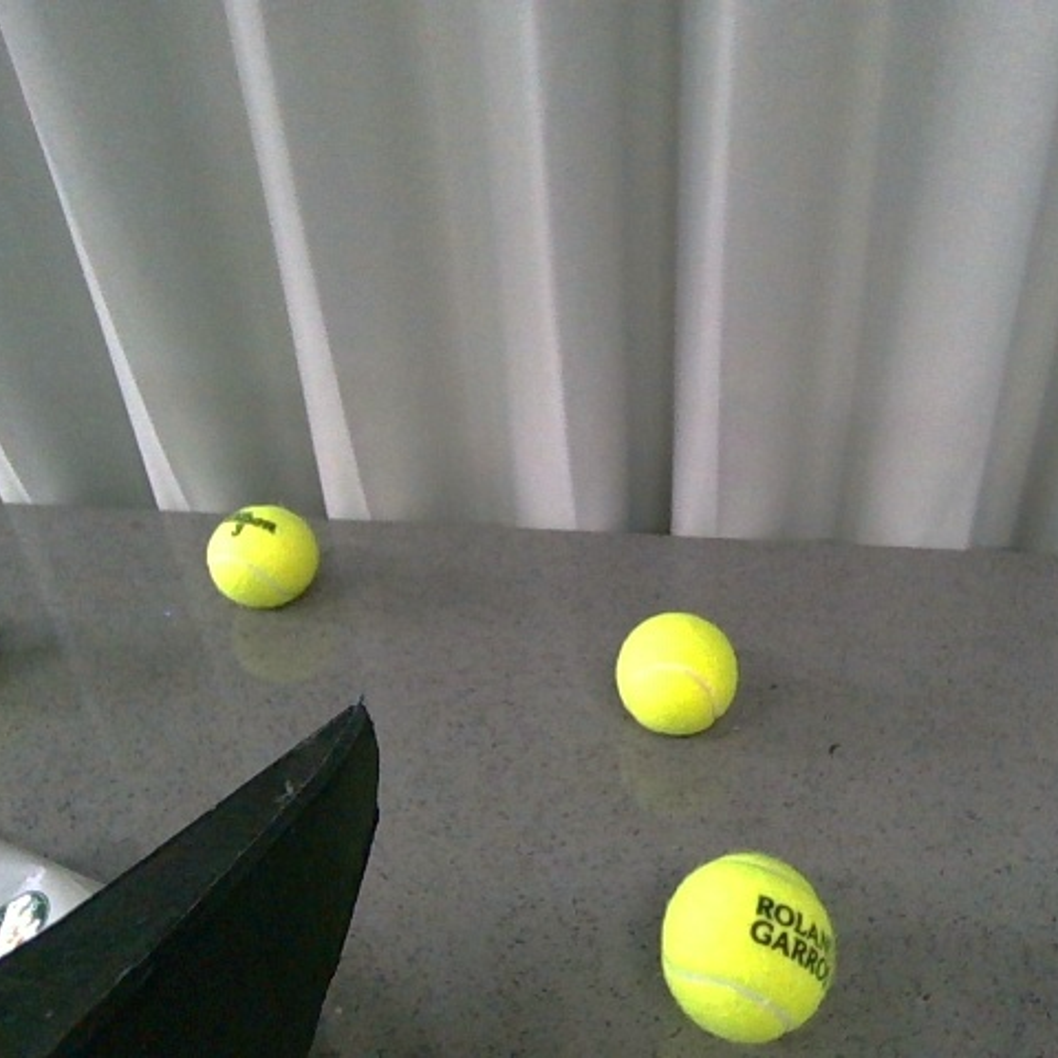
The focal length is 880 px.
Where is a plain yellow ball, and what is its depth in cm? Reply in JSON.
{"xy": [675, 671], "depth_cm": 46.4}
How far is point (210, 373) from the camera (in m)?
0.675
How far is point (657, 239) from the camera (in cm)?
60.1
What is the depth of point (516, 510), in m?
0.724
